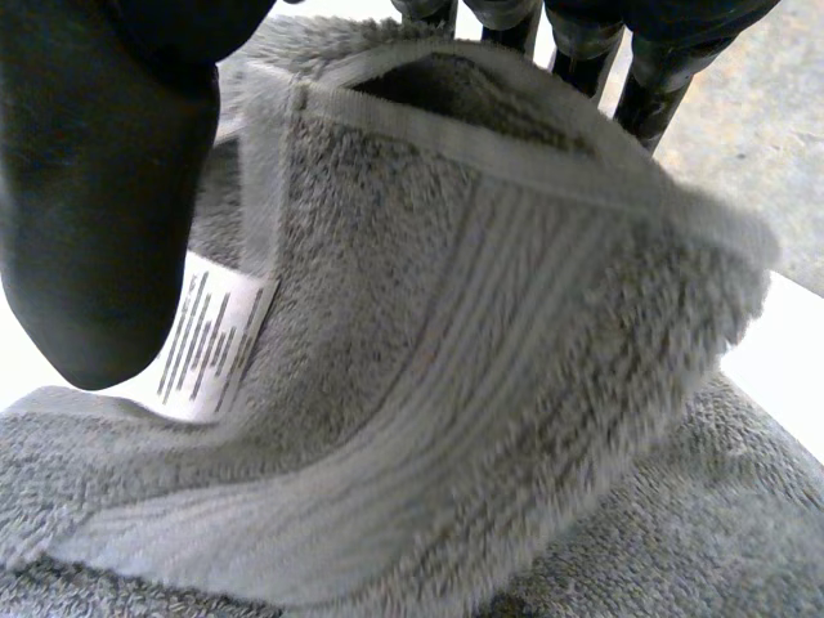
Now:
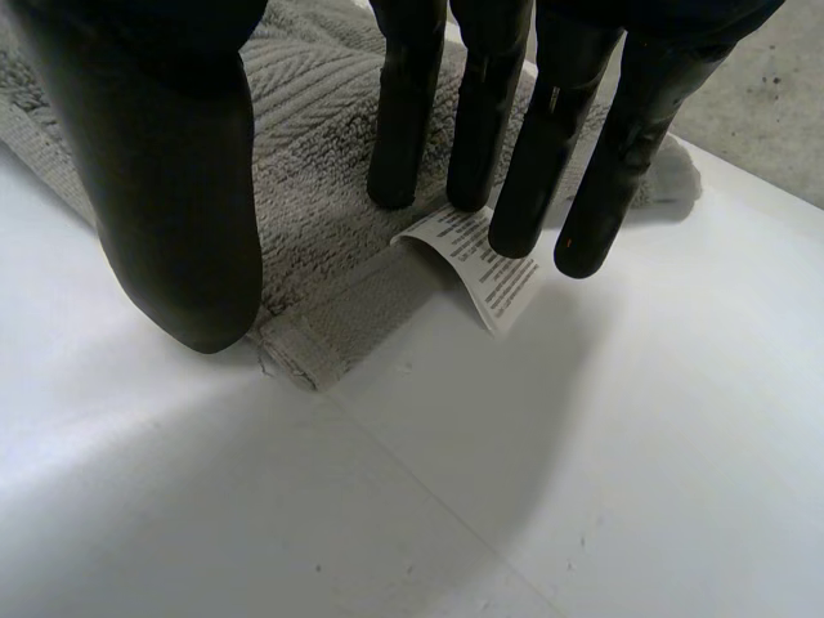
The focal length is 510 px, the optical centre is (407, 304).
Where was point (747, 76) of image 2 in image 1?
out of view
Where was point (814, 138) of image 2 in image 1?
out of view
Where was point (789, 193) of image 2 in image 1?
out of view
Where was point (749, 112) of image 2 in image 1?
out of view
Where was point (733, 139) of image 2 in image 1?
out of view
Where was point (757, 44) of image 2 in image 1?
out of view
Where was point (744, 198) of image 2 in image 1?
out of view
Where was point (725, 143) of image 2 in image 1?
out of view
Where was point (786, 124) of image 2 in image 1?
out of view
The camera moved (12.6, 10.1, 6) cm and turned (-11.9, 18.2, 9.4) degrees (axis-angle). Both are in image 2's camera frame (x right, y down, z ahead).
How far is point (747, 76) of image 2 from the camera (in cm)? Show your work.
Match in image 1: out of view, so can't triangulate
Depth: about 47.3 cm
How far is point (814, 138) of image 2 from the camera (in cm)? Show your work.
Match in image 1: out of view, so can't triangulate
Depth: about 45.8 cm
